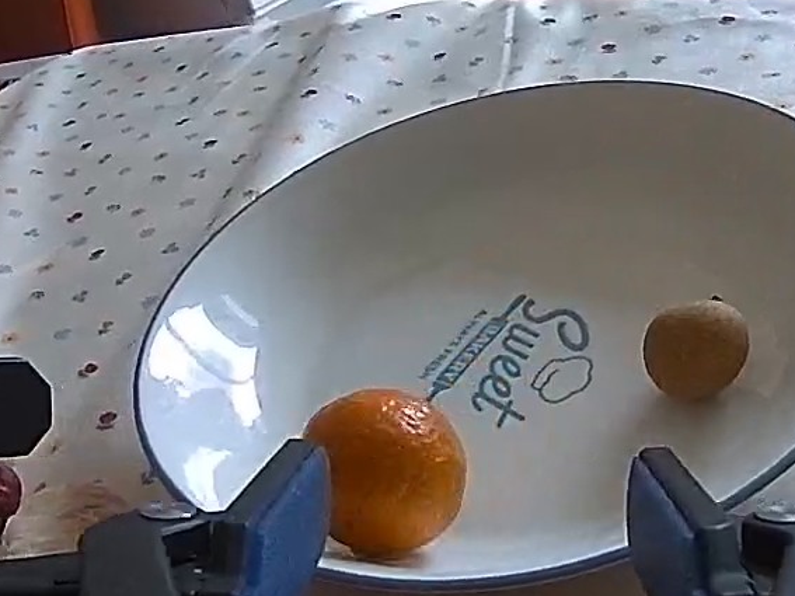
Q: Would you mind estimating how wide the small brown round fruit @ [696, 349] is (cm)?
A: 2.7 cm
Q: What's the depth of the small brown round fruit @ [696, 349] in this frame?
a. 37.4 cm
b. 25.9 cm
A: b
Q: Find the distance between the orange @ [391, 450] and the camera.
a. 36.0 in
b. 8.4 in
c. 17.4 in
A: b
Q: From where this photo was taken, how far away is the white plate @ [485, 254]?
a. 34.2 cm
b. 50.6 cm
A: a
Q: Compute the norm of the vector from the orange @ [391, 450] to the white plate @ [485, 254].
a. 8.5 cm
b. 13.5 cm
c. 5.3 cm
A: b
